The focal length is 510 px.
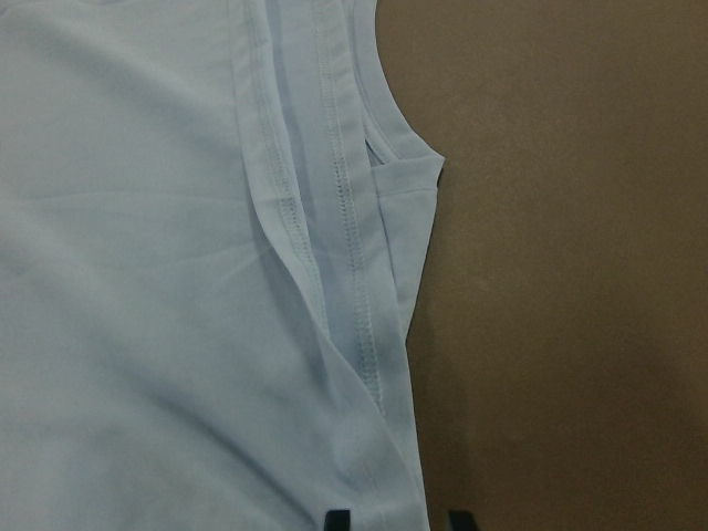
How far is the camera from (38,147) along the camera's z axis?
0.998ft

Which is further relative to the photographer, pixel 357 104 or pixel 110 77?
pixel 110 77

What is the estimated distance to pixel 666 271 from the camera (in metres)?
0.216

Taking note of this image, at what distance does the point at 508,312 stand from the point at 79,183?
23.9 cm

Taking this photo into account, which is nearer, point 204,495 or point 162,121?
point 204,495

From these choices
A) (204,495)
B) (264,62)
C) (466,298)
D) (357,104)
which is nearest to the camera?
(204,495)

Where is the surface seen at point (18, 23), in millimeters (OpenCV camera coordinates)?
(-242, -172, 364)

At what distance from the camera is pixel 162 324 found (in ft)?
0.779

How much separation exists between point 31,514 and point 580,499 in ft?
0.698

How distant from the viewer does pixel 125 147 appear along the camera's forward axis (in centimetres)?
29.4

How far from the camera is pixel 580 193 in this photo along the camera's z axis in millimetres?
239

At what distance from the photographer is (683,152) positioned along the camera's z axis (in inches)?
9.51

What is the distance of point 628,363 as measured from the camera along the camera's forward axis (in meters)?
0.201

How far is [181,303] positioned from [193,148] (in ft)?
0.310

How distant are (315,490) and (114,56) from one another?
11.65 inches

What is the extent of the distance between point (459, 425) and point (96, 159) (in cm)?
24.3

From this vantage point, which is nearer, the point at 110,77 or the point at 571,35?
the point at 571,35

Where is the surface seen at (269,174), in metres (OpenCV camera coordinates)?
(-0.045, -0.047, 0.267)

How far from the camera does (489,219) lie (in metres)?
0.240

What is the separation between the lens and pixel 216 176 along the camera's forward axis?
0.898 ft

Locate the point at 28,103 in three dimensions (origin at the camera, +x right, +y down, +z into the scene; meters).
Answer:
(-0.208, -0.102, 0.324)

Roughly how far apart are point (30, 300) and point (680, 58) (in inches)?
14.03

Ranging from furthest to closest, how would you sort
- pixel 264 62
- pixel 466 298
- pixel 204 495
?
pixel 264 62, pixel 466 298, pixel 204 495
